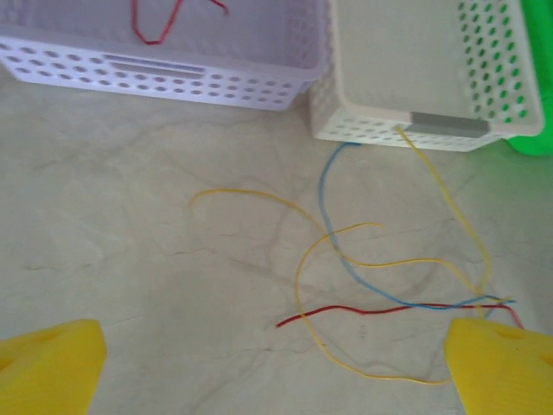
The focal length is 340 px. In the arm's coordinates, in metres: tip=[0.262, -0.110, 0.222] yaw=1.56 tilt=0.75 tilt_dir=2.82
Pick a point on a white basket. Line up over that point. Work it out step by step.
White basket: at (441, 69)
Spot straight below the gripper: (206, 311)
Error right in the picture ≈ 0.262 m
Error up in the picture ≈ 0.270 m
Picture right, in the arm's axes = (cos(yaw), sin(yaw)) = (cos(1.56), sin(1.56)) = (0.011, 1.000)
Picture up, in the arm's axes = (-sin(yaw), cos(yaw)) = (-1.000, 0.011)
Move = error right × picture right + error up × picture up = 0.262 × (0.011, 1.000) + 0.270 × (-1.000, 0.011) = (-0.267, 0.265) m
Target = tip + move = (0.262, -0.110) + (-0.267, 0.265) = (-0.005, 0.155) m
Distance to move = √((-0.267)² + 0.265²) = 0.376 m
Lined up before the move (within 0.02 m)? 0.376 ≥ 0.02, so no
